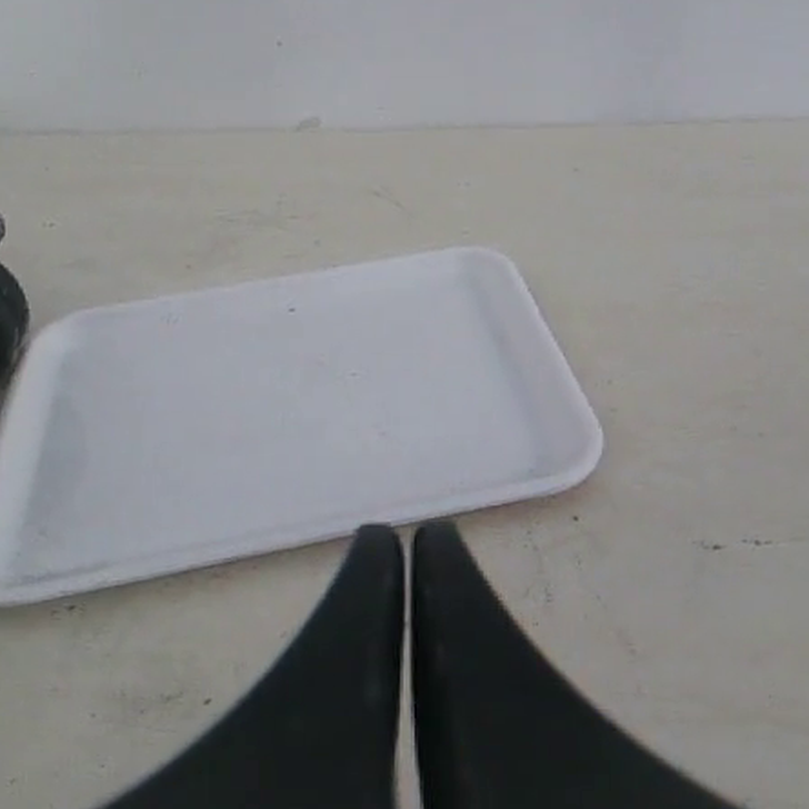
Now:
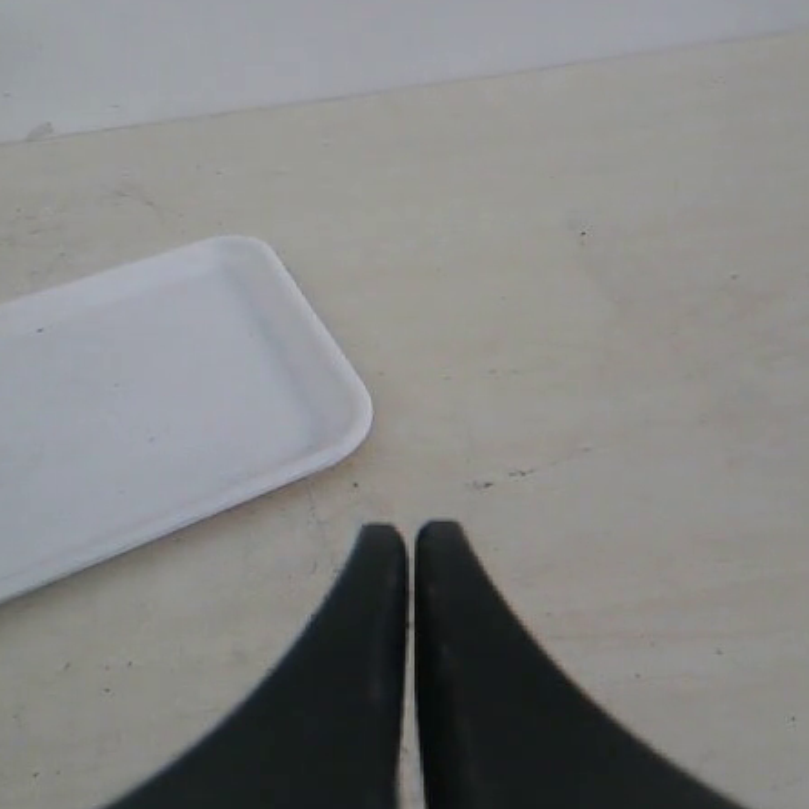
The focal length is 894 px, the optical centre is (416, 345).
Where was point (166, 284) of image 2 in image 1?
[408, 285]
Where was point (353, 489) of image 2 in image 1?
[573, 523]
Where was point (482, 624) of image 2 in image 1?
on the gripper
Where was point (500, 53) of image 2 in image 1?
[774, 97]
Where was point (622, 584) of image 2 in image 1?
out of view
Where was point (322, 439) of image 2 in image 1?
[546, 465]
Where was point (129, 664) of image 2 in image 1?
hidden
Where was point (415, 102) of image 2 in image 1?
[674, 137]
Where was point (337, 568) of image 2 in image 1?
[550, 598]
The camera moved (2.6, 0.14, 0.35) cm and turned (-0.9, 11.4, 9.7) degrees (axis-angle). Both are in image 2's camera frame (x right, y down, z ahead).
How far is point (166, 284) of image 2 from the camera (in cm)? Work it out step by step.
Same point in image 1: (408, 285)
Lens distortion: small
With the camera's turn undone = (408, 285) rotated by (0.9, -11.4, -9.7) degrees = (217, 287)
Parallax in x = 217 - 166 = 51 px
Pixels from centre = 217 - 416 = -199 px
Depth = (focal length · move right - pixels from centre · move ahead) / parallax = (894 · 2.6 - (-199) · 0.35) / 51 = (2324.4 - (-69.65)) / 51 = 2394.05 / 51 = 46.9 cm
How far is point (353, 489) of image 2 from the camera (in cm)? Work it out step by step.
Same point in image 1: (573, 523)
Lens distortion: small
With the camera's turn undone = (573, 523) rotated by (0.9, -11.4, -9.7) degrees = (420, 492)
Parallax in x = 420 - 353 = 67 px
Pixels from centre = 420 - 416 = 4 px
Depth = (focal length · move right - pixels from centre · move ahead) / parallax = (894 · 2.6 - 4 · 0.35) / 67 = (2324.4 - 1.4) / 67 = 2323 / 67 = 34.7 cm
